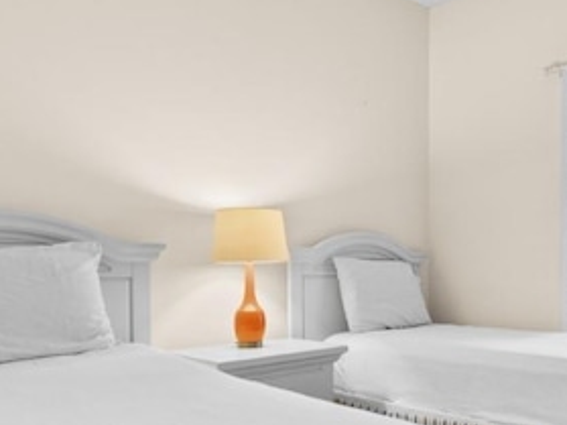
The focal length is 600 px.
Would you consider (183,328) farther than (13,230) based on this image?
Yes

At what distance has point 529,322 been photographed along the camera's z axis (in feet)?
10.7

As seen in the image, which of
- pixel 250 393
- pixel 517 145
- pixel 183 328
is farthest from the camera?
pixel 517 145

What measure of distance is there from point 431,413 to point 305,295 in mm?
1008

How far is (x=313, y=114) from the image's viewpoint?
3423 millimetres

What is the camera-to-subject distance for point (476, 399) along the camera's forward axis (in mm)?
2278

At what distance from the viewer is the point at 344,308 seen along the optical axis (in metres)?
3.30

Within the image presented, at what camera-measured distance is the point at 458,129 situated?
3.79 m

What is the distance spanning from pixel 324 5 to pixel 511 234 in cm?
170

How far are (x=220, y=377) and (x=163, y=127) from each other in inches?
59.2

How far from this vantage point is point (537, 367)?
2.14 meters

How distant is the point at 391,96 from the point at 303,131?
76 cm

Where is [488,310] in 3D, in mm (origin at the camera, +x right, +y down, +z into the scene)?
(1267, 601, 3499)

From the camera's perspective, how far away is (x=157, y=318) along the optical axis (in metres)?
2.82

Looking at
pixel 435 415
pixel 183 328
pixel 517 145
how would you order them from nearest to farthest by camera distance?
pixel 435 415 < pixel 183 328 < pixel 517 145

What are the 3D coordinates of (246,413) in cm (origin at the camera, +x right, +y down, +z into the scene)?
(-7, 42, 127)

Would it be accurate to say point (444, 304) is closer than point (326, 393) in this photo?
No

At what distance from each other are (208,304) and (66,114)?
1.00 metres

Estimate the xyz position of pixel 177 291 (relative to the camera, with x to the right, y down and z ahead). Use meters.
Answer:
(-0.46, 0.37, 2.90)

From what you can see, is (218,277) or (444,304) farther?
(444,304)

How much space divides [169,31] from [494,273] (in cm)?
218

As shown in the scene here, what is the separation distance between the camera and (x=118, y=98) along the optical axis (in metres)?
2.81

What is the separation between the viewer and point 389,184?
375 centimetres
